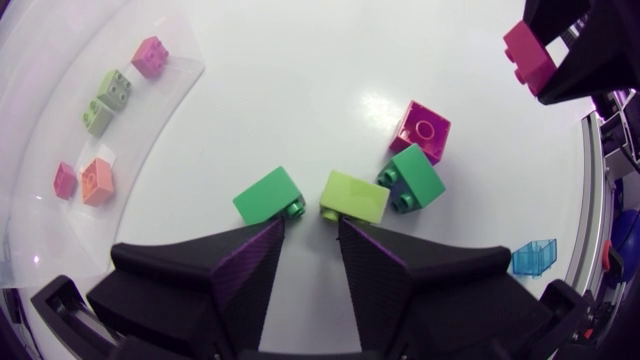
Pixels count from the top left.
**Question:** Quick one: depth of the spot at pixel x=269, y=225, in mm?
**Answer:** 87

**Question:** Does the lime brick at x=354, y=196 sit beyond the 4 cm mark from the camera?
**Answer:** Yes.

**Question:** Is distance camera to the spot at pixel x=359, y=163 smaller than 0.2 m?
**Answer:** Yes.

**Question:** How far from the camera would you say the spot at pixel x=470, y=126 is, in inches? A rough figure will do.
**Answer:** 6

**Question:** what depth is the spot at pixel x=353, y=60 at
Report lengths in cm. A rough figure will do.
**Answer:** 17

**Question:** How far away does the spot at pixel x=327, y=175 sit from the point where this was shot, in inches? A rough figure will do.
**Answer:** 6

